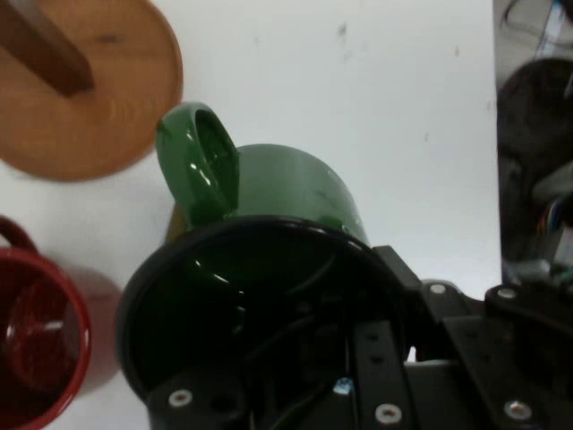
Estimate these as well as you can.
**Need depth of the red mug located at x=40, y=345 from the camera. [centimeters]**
about 34.9 centimeters

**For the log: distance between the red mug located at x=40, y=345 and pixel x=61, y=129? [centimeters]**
about 14.3 centimeters

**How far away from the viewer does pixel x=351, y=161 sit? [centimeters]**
about 37.8 centimeters

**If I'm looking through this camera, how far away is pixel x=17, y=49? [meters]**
about 0.289 meters

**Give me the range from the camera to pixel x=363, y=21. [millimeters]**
about 397 millimeters

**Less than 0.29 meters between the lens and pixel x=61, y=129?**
no

